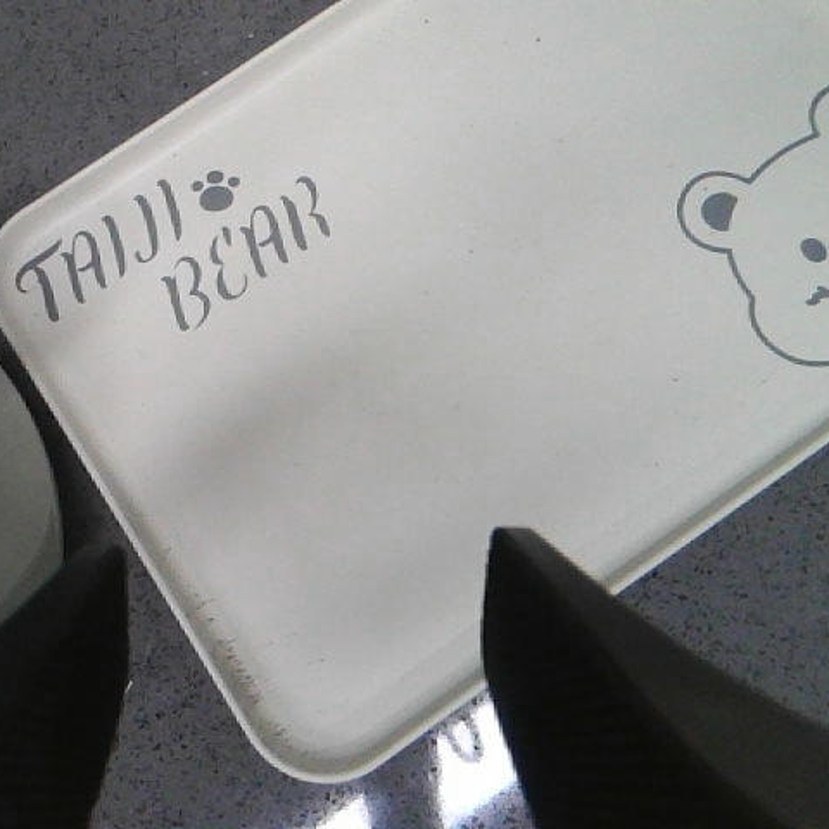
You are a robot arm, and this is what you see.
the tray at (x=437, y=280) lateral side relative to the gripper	Right
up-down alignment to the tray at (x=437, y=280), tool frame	2.2 cm down
